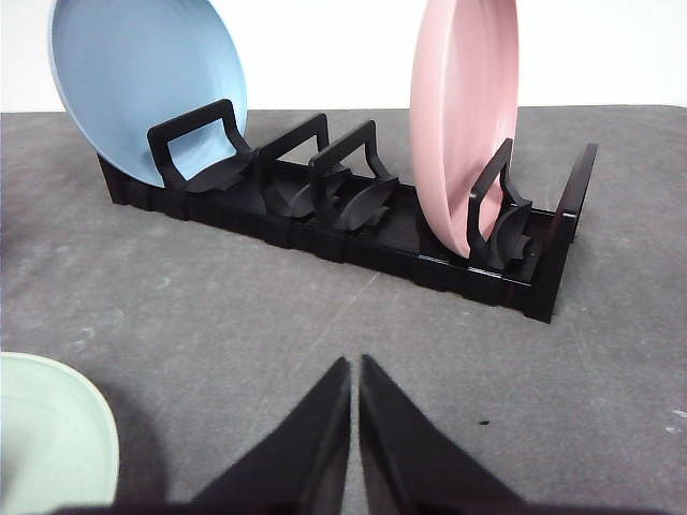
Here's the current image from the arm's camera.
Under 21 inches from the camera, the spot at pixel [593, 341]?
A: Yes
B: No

A: Yes

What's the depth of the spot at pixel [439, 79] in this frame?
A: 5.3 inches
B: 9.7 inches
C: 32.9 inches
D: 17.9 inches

B: 9.7 inches

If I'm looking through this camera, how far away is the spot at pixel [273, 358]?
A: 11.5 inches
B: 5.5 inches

A: 11.5 inches

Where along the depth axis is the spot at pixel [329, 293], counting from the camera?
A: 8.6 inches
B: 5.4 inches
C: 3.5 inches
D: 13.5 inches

D: 13.5 inches

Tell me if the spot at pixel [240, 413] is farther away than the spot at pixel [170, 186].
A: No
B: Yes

A: No

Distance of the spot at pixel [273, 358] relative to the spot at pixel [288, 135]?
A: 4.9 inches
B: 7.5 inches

B: 7.5 inches

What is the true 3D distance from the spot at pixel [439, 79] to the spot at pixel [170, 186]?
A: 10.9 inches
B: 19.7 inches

A: 10.9 inches

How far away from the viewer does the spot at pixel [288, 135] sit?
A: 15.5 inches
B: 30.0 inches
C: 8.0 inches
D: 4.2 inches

A: 15.5 inches

